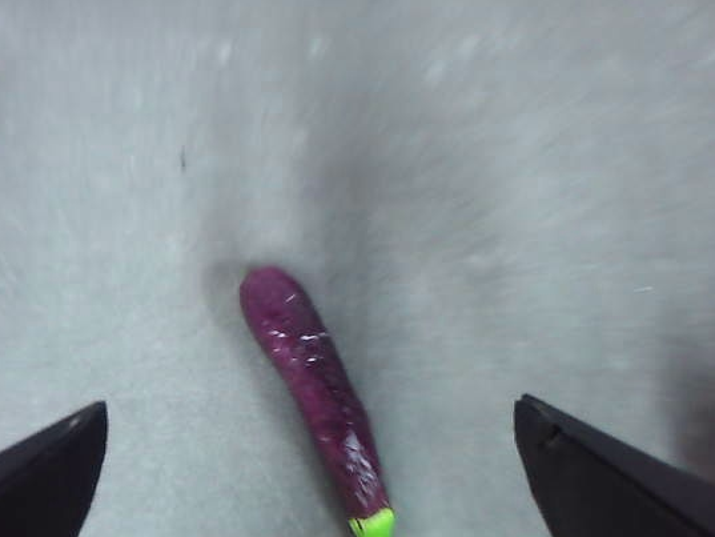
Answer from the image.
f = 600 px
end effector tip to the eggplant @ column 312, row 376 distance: 0.187 m.
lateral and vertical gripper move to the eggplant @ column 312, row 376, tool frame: Left 0.001 m, down 0.080 m.
